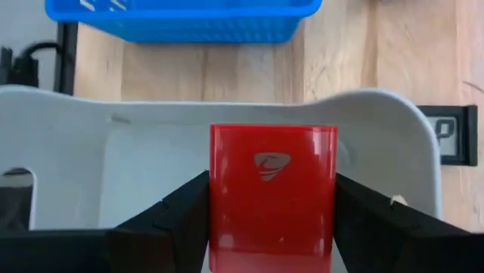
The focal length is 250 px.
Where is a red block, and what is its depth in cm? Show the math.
Location: (273, 198)
Edges: (209, 198), (333, 199)
Size in pixels = √((333 − 209)² + (199 − 198)²) = 124 px
Actual size ≈ 4.3 cm
Depth = focal length × actual size ÷ size in pixels = 250 × 4.3 ÷ 124 = 8.7 cm
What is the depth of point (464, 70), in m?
0.152
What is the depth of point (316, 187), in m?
0.084
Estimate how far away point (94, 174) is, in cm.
17.1
